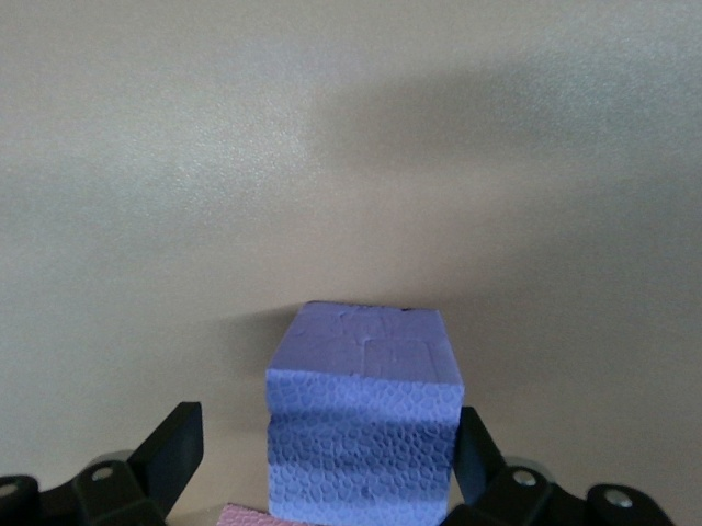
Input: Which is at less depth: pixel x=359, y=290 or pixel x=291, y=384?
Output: pixel x=291, y=384
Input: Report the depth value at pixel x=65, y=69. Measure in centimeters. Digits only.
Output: 16.3
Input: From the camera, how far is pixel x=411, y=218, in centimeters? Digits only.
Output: 17.1
